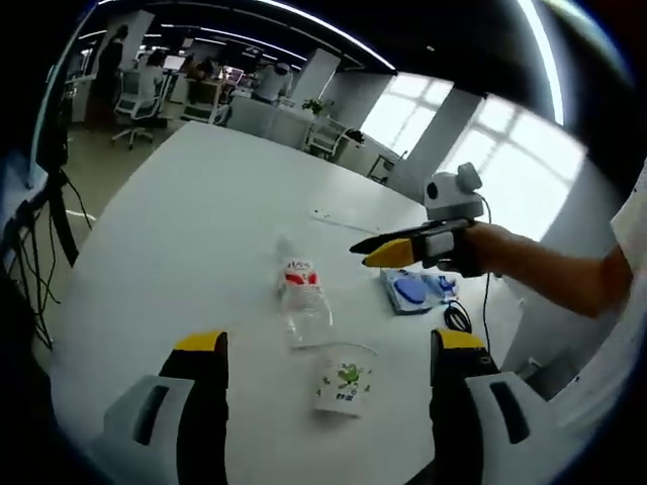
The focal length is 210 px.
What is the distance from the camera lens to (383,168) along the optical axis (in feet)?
10.530

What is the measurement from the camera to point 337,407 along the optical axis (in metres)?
0.158

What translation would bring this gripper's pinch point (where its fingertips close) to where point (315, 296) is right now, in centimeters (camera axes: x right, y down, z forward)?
(-1.5, 2.2, 14.3)

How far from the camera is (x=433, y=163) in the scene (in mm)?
2728

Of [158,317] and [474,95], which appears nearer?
[158,317]

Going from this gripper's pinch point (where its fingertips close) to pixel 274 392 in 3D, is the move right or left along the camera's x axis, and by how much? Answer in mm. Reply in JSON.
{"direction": "left", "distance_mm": 58}

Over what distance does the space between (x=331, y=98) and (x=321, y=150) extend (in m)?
3.552

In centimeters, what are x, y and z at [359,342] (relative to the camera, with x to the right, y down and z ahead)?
(4.6, 15.7, 29.9)

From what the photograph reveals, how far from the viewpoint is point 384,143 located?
145.86 inches

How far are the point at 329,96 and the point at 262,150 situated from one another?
608.9 centimetres

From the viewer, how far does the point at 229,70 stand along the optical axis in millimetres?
2098

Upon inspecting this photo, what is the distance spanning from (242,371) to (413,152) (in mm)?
3569

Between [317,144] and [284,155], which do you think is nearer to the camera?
[284,155]

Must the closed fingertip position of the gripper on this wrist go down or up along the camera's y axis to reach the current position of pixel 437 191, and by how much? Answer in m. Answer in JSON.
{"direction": "up", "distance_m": 0.114}

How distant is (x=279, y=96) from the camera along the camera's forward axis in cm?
217.2

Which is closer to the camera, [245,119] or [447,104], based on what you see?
[245,119]

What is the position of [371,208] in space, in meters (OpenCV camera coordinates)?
(0.164, -0.124, 0.814)

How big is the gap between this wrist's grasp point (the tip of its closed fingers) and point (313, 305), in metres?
0.146

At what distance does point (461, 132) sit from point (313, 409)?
333.2cm

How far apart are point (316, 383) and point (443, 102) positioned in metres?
3.830

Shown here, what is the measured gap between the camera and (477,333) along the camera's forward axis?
487mm

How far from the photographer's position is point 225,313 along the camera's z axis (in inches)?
9.09

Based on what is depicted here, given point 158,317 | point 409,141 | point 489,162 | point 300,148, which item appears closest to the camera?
point 158,317

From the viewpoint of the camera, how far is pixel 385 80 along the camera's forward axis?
12.324 ft

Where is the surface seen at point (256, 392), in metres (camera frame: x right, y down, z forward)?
(-0.078, 0.162, 0.174)

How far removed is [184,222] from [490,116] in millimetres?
3441

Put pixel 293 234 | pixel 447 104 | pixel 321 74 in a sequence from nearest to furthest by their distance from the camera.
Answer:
pixel 293 234
pixel 447 104
pixel 321 74
